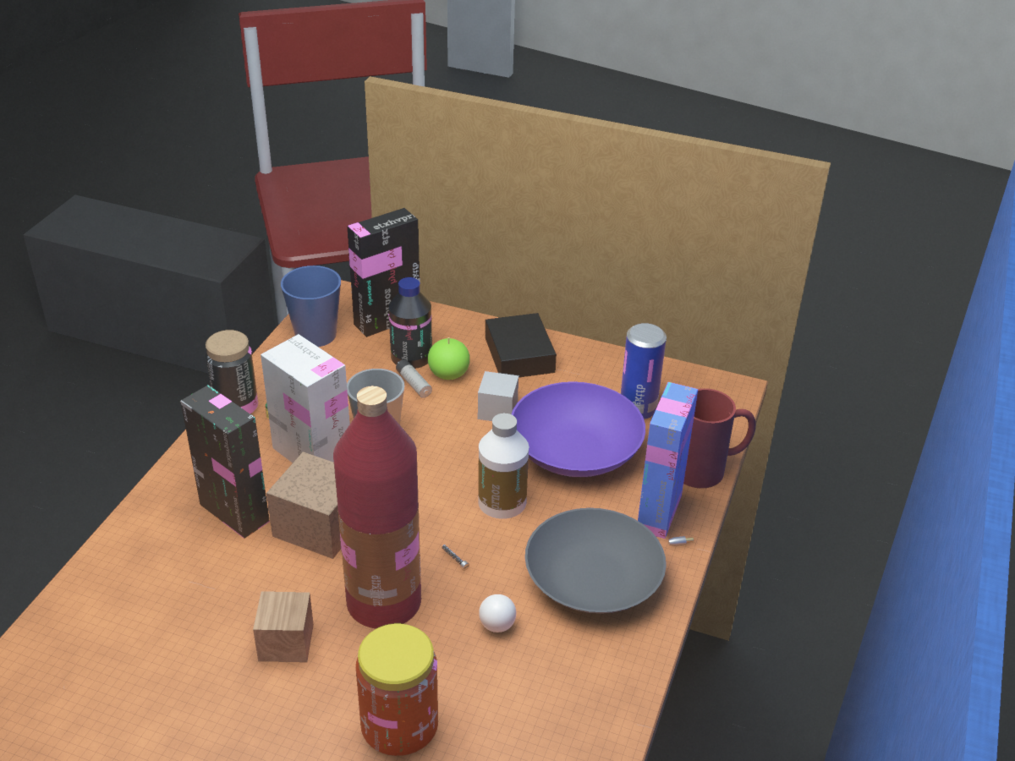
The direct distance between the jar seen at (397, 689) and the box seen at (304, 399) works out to forty-four centimetres.
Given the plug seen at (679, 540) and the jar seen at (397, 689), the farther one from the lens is the plug.
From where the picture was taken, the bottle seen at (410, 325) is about one hundred seventy-three centimetres away.
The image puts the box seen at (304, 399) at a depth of one hundred fifty centimetres.
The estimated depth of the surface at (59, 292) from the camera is three hundred seven centimetres.
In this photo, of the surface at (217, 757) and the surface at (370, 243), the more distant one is the surface at (370, 243).
